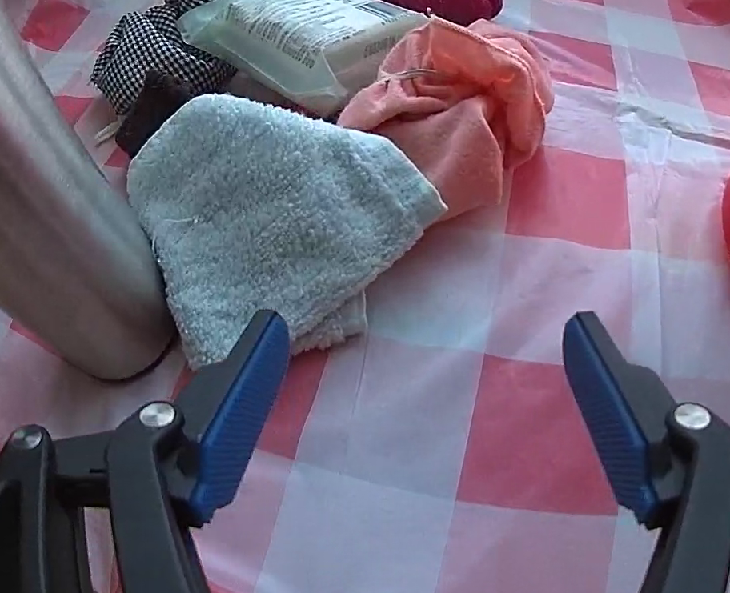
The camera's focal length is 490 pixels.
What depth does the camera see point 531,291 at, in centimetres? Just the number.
18.5
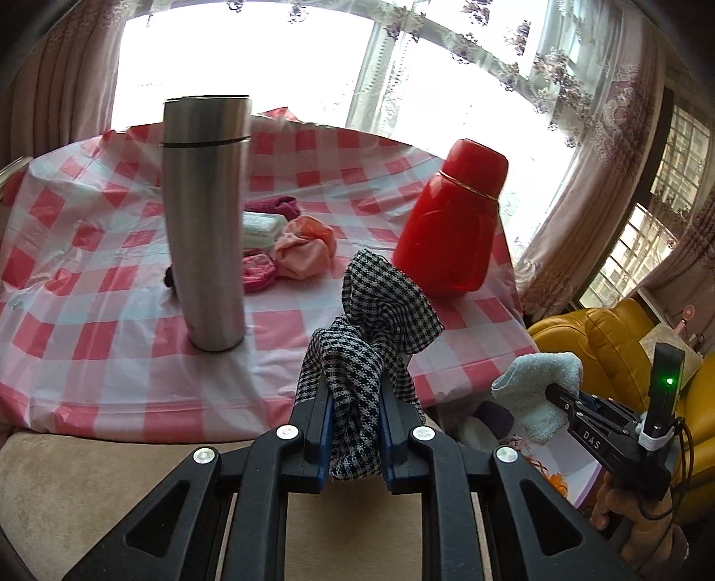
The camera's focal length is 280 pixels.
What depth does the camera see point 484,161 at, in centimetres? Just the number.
28.8
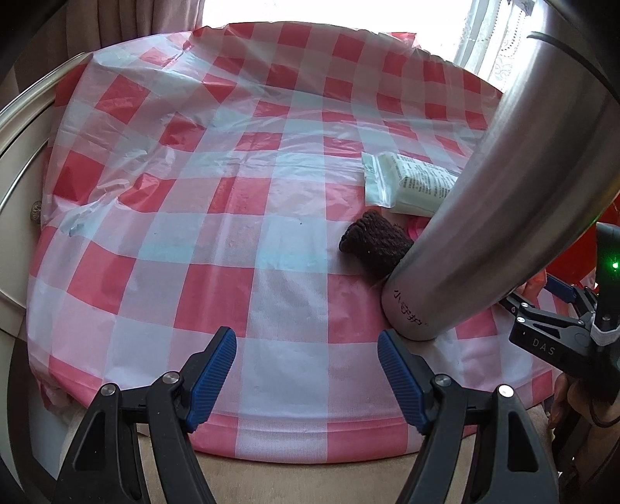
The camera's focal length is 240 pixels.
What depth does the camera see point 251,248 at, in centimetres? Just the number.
19.2
